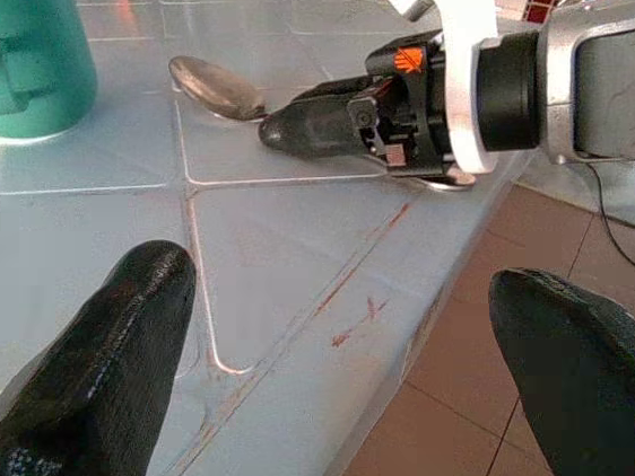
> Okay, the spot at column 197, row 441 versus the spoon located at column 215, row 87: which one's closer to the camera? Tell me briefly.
Going with the spot at column 197, row 441.
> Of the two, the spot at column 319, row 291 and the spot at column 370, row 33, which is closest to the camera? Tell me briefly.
Pretty sure it's the spot at column 319, row 291.
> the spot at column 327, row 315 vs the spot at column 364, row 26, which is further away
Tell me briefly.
The spot at column 364, row 26, I'd say.
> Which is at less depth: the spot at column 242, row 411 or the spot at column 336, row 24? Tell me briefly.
The spot at column 242, row 411 is in front.
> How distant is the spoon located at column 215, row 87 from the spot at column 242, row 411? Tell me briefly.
Approximately 195 millimetres.
